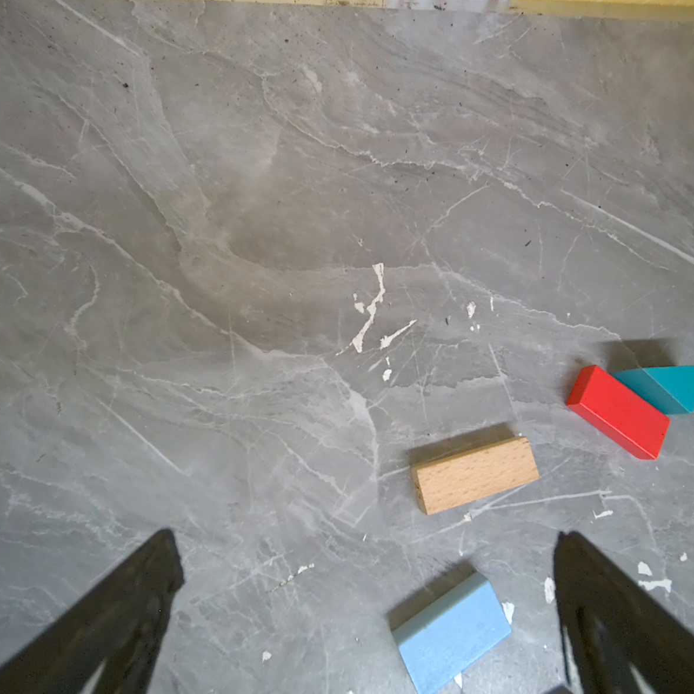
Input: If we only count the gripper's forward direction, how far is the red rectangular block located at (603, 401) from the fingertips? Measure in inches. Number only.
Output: 5.7
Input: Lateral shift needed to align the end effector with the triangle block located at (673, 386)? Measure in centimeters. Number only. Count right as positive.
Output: 19.7
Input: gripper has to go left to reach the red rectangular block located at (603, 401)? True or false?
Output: false
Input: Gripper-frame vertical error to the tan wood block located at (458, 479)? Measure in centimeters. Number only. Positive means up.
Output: -8.8
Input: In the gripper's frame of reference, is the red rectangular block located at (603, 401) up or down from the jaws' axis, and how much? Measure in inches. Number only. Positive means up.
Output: -2.5
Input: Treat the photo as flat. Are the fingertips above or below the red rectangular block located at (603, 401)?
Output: below
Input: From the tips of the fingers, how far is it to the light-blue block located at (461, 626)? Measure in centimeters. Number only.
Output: 16.2
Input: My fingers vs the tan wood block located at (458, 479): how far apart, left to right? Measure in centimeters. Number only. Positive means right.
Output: 5.8
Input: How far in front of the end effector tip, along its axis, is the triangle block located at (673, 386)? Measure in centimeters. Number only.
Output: 14.4
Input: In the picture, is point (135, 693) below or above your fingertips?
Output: below
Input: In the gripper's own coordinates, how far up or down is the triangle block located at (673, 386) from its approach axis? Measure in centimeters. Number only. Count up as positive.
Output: -5.2
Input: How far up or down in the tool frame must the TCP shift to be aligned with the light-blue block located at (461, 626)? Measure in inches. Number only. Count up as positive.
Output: -5.5
